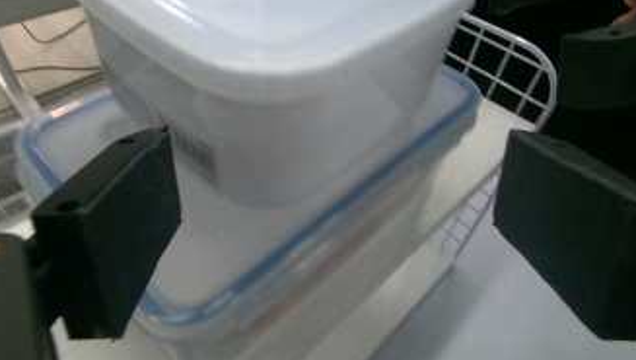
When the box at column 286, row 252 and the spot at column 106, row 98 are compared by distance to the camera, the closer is the box at column 286, row 252.
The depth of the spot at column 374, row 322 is 397 mm.
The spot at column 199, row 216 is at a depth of 152 mm.
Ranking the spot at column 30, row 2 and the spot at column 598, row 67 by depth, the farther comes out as the spot at column 30, row 2.
